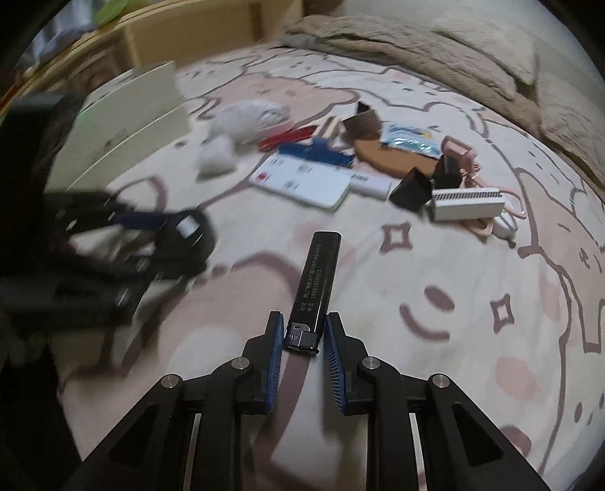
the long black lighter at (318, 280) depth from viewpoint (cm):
13.4
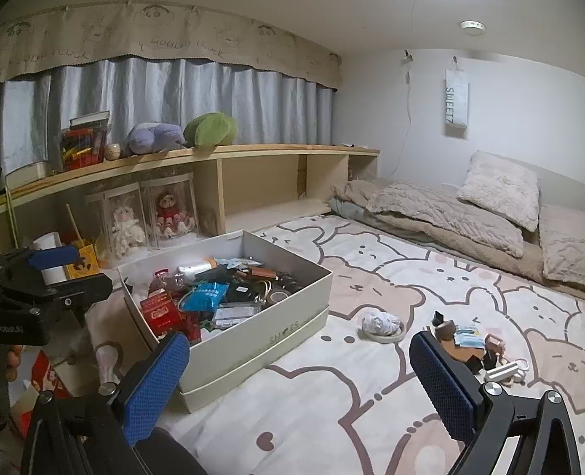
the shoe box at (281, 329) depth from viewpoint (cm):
37.7
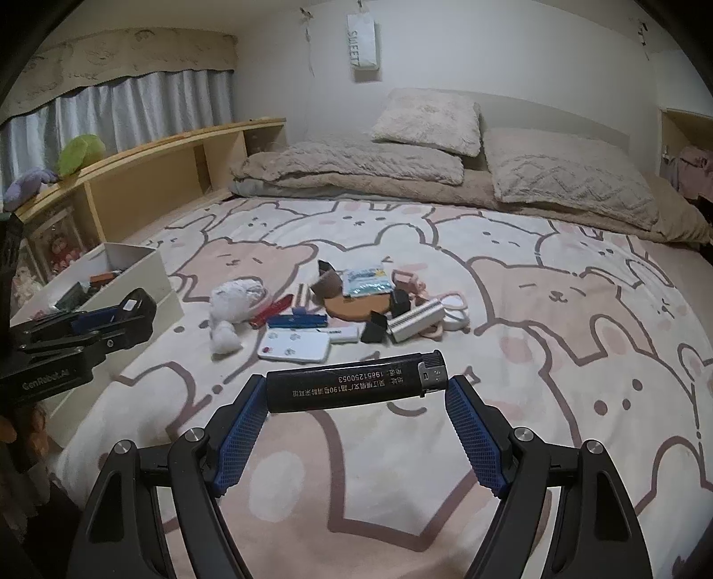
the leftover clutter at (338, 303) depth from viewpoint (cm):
36.8
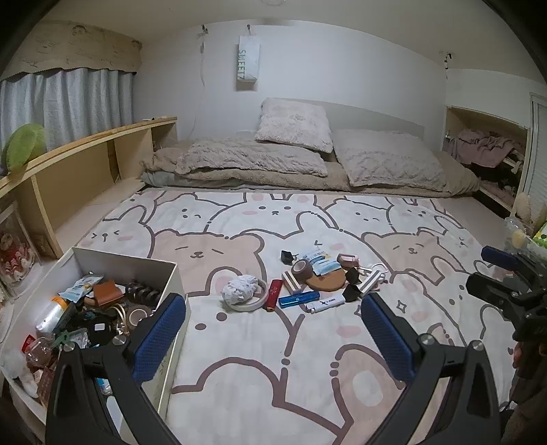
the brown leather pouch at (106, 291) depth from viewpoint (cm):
23.9
